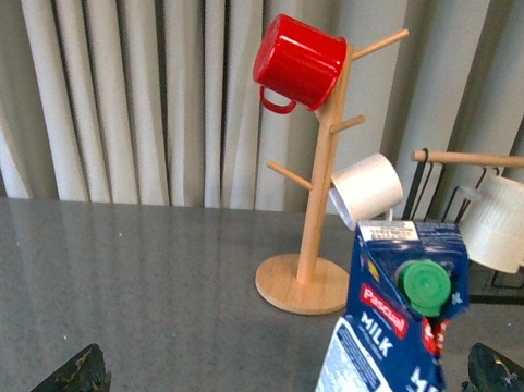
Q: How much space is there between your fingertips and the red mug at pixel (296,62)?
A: The fingertips are 35.5 centimetres from the red mug at pixel (296,62).
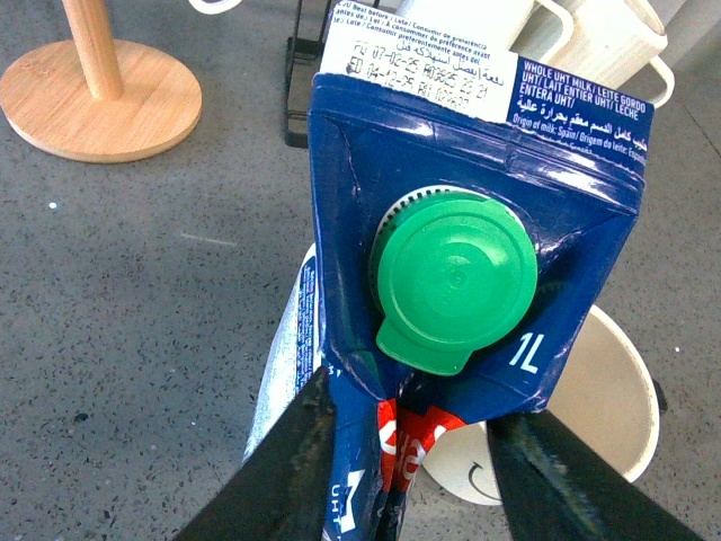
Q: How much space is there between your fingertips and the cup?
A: The fingertips are 16.2 centimetres from the cup.
